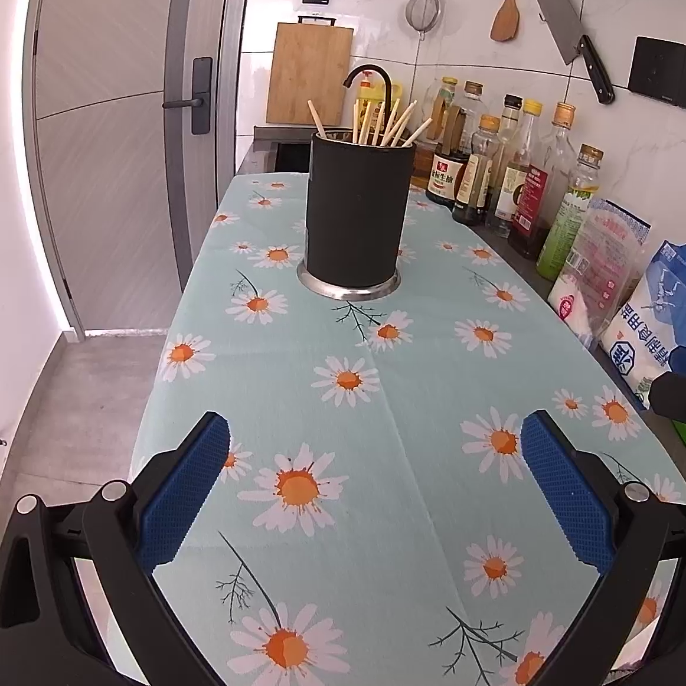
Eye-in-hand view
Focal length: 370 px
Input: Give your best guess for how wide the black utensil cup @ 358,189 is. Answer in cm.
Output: Looks like 10 cm.
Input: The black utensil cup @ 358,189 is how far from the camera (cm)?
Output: I'd say 33 cm.
